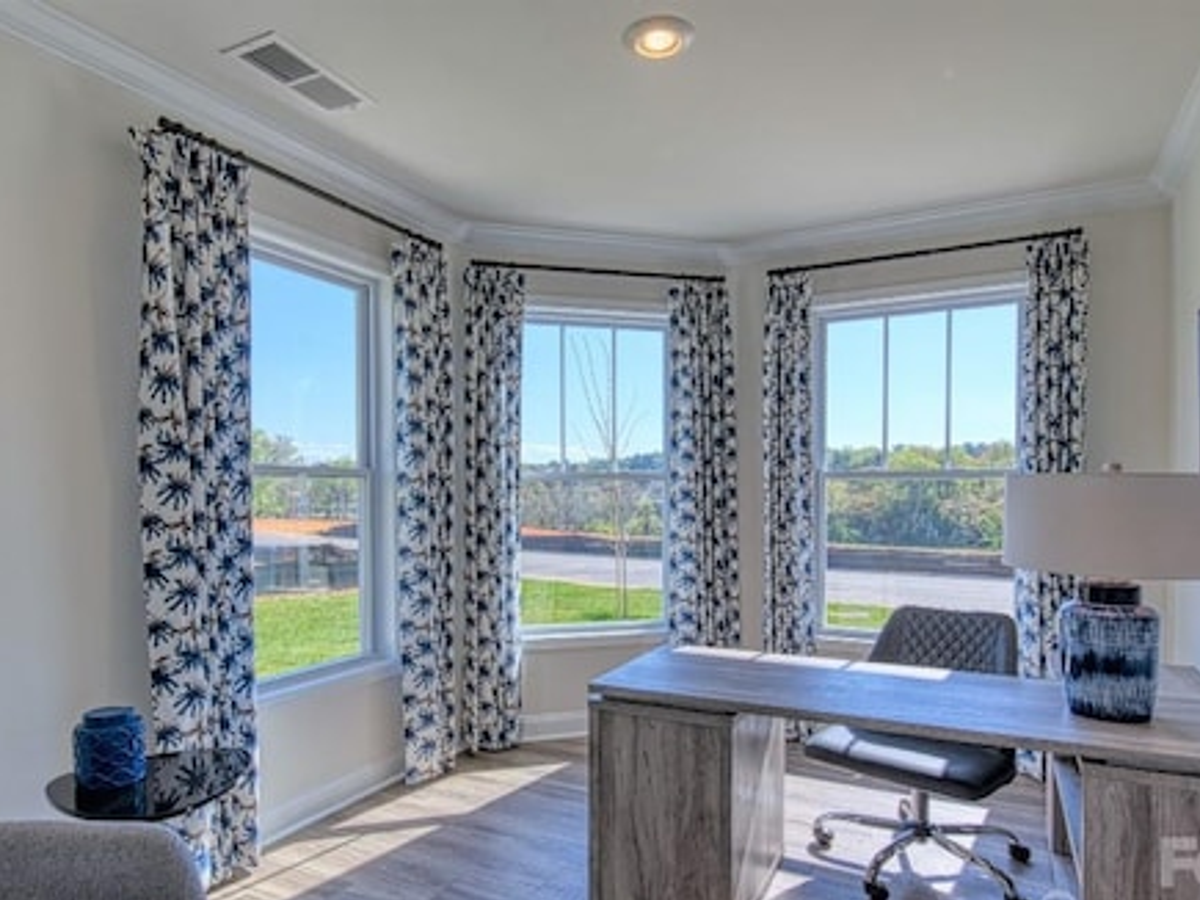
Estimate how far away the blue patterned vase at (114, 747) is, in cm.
214.1
